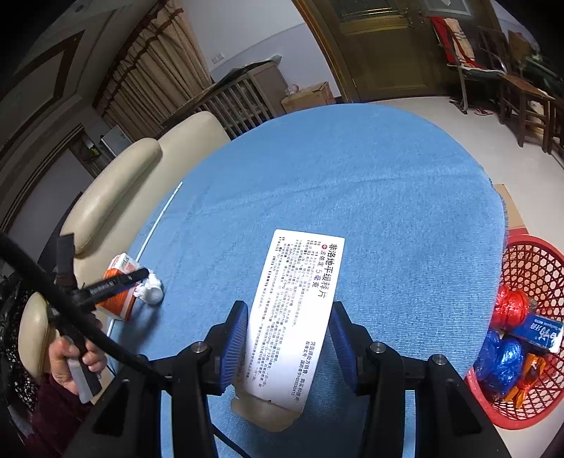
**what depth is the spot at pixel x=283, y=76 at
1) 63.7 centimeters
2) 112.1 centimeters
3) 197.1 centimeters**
3)

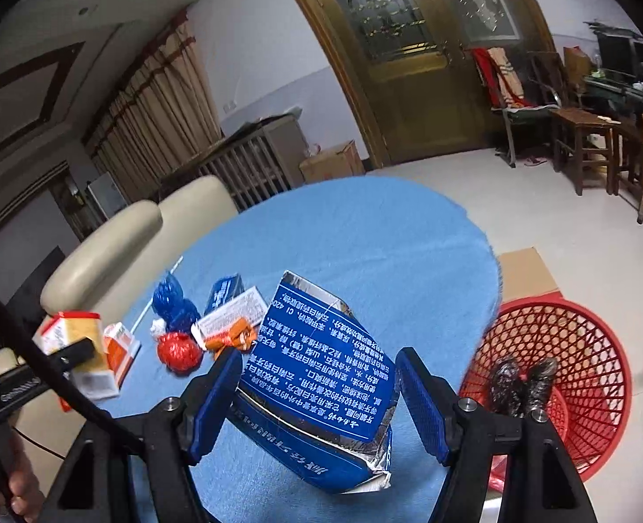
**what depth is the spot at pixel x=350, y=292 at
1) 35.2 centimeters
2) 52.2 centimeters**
1)

